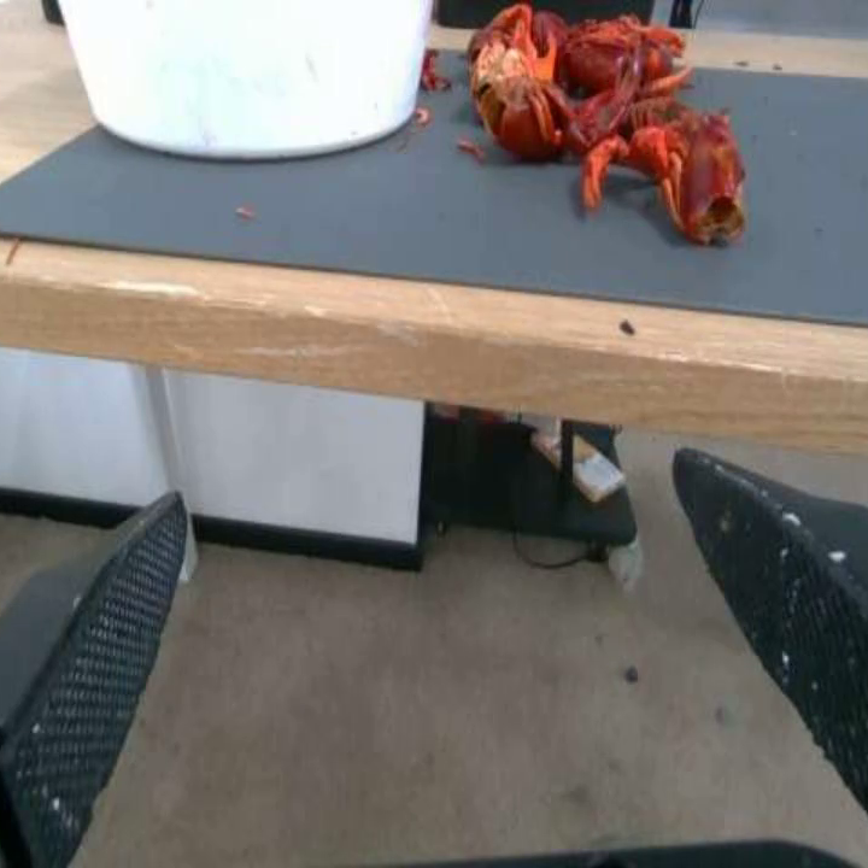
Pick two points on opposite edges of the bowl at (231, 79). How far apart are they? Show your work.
Physical size ≈ 17.2 cm
Edge pixels: (82, 79), (418, 79)
Size in the image = 418 - 82 = 336 px
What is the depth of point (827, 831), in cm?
87.6
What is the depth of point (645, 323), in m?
0.19
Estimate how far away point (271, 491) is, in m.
1.15
